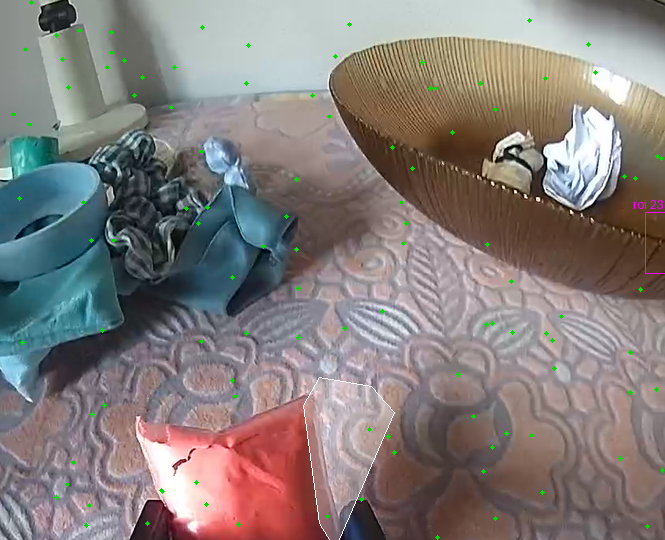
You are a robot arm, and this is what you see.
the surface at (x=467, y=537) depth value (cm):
13.5
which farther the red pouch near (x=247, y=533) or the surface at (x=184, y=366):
surface at (x=184, y=366)
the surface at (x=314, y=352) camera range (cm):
19.9
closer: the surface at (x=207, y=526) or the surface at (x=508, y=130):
surface at (x=207, y=526)
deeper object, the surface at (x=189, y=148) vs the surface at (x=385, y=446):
surface at (x=189, y=148)
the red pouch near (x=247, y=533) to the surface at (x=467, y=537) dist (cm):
8.1
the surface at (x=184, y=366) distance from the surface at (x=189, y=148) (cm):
21.7
